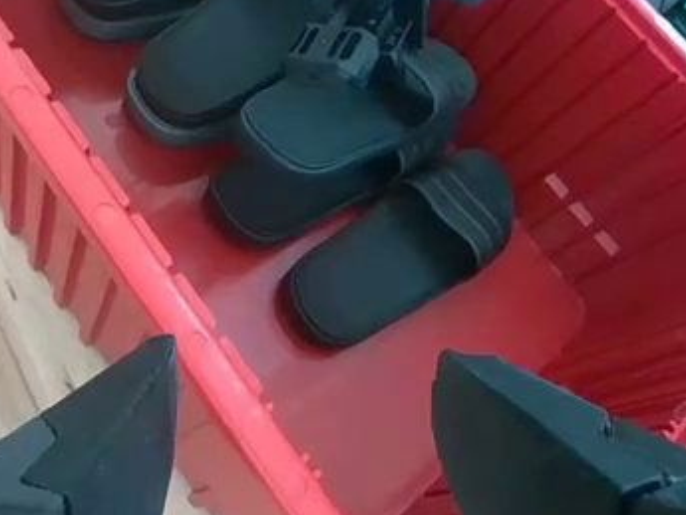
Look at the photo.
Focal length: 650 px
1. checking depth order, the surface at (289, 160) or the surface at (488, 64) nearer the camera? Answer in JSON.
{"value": "surface at (289, 160)"}
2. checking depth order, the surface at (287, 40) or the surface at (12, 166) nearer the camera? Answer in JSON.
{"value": "surface at (12, 166)"}
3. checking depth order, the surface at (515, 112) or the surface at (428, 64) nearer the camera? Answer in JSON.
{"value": "surface at (428, 64)"}
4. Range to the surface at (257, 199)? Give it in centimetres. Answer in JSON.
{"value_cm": 49.1}
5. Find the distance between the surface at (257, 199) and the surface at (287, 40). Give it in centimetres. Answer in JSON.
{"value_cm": 12.7}
